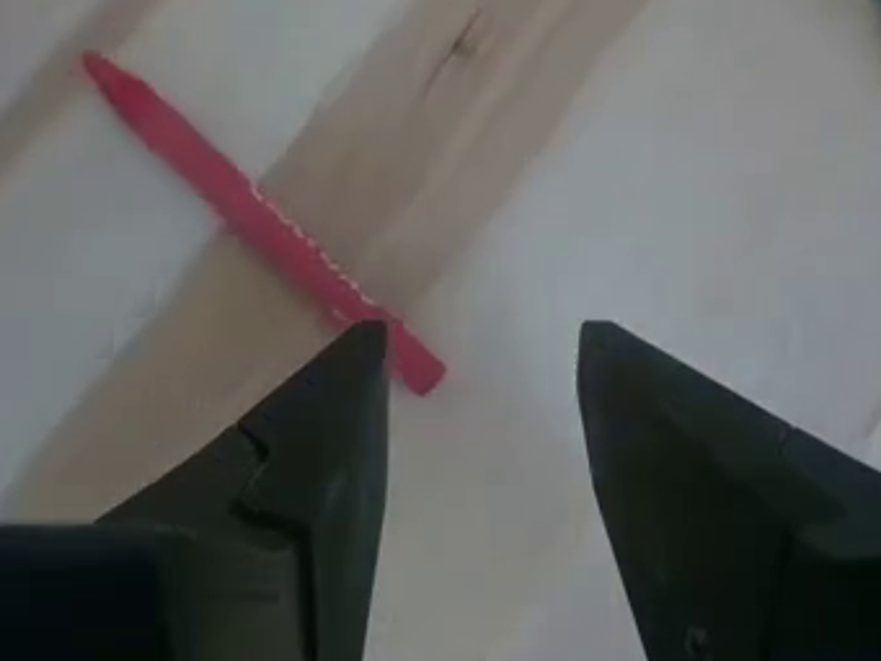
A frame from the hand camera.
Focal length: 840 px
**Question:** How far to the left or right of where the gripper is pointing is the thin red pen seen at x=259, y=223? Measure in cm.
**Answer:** Looks like 3.8 centimetres left.

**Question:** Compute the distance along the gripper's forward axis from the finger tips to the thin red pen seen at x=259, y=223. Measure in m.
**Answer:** Estimated 0.050 metres.

